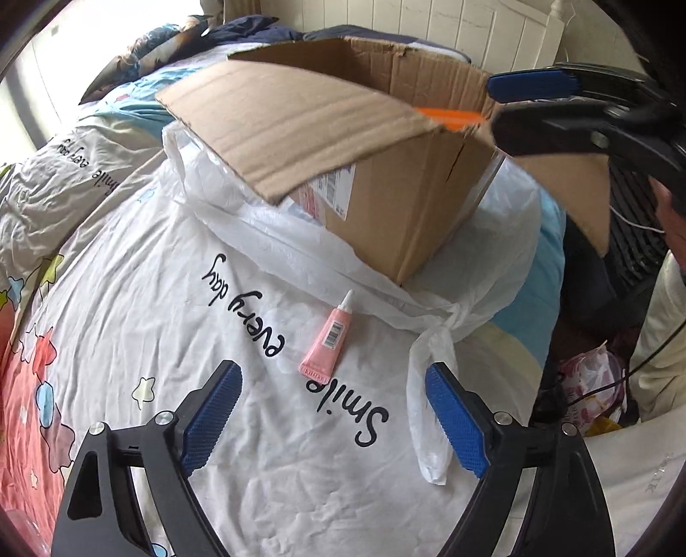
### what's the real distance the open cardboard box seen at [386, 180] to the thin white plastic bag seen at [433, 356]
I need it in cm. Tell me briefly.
Straight line: 12.7 centimetres.

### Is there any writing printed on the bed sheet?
Yes, the bed sheet has words printed on it.

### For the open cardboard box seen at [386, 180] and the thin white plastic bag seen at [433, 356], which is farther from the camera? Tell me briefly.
That would be the thin white plastic bag.

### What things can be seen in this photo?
There is an open cardboard box, a white plastic bag, a small tube, a printed bed sheet and some gripper jaws with blue pads.

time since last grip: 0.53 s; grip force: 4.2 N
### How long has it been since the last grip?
0.53 s

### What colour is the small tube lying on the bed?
The small tube is pink.

